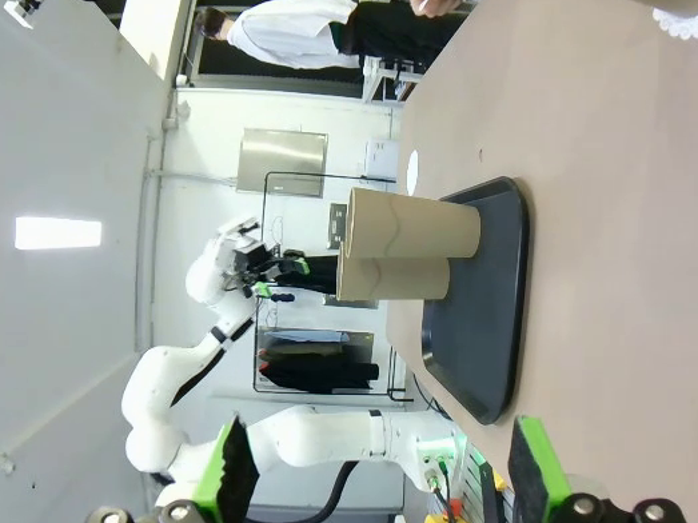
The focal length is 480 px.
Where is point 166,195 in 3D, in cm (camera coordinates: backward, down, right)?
(-427.7, -62.8, -170.1)

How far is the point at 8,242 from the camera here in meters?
2.148

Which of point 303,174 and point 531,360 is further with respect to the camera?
point 303,174

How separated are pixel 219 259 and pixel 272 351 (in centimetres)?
333.6

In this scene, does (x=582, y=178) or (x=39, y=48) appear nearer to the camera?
(x=582, y=178)

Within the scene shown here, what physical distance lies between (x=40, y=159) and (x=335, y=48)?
5.857 ft

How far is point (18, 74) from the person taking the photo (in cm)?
202.9

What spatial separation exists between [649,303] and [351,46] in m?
2.356

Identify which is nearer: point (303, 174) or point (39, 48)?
point (39, 48)

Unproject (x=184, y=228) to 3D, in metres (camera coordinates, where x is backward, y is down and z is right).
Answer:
(-4.288, -0.312, -1.510)

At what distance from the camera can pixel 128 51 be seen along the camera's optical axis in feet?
10.763

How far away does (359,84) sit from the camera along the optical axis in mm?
4438

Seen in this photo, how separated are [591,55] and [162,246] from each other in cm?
437.9

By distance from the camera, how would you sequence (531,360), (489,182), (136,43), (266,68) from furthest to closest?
(266,68) > (136,43) > (489,182) > (531,360)

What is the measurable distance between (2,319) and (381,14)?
8.157 feet

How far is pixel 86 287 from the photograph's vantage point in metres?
3.034

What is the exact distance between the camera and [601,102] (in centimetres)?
32.3

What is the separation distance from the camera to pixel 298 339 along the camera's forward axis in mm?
4318

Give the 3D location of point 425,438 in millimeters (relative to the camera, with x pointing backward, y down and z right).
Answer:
(-957, 369, 157)

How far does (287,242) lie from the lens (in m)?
4.354

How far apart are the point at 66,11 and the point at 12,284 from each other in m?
1.651

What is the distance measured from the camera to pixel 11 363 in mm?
2150

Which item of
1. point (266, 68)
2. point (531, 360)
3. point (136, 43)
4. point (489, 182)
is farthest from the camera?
point (266, 68)
